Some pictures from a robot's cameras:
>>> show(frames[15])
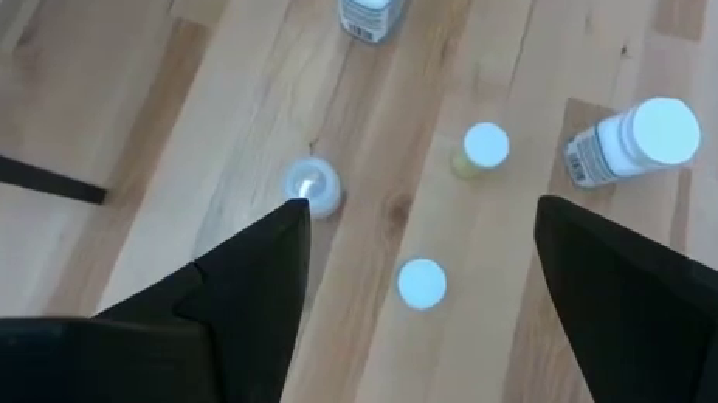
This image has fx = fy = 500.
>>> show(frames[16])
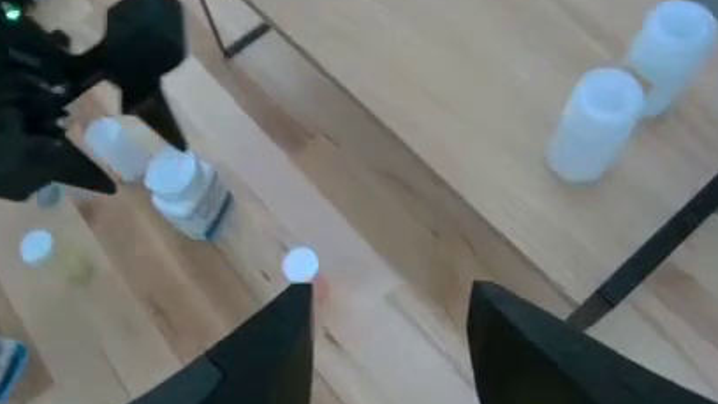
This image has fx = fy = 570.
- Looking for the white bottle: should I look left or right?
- Left.
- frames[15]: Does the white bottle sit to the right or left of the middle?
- Right.
